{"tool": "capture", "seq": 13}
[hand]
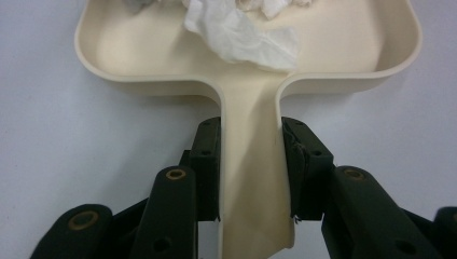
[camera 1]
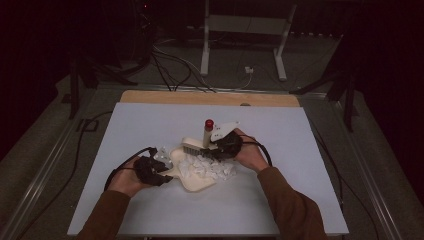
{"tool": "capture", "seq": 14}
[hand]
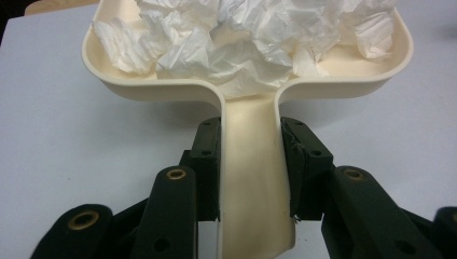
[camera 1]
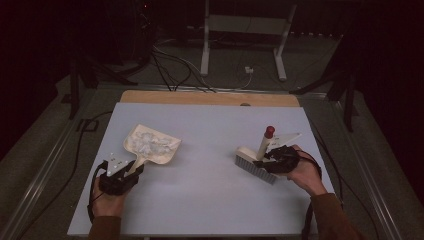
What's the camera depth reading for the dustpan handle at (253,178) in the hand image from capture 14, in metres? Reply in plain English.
Around 0.095m.
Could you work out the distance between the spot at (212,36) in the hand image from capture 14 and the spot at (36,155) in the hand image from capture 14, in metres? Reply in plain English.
About 0.168m, straight-line.
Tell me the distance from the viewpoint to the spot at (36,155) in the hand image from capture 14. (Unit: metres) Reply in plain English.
Looks like 0.179m.
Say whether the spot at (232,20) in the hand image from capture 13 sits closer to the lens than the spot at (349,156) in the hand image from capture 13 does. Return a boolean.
true
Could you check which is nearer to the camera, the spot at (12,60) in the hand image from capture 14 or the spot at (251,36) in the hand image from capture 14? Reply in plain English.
The spot at (251,36) in the hand image from capture 14, I think.
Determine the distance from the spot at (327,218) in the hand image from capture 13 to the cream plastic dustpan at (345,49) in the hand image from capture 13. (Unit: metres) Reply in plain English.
I get 0.107m.
